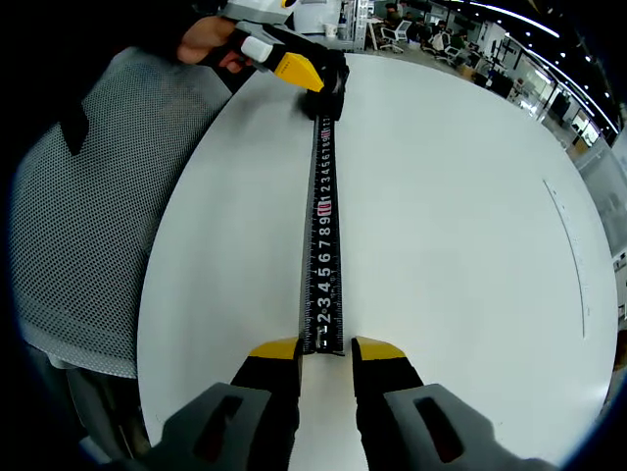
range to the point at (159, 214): 19.5 centimeters
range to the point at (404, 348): 12.2 centimeters
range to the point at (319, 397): 11.0 centimeters
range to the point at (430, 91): 29.2 centimeters
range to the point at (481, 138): 22.9 centimeters
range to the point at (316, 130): 20.7 centimeters
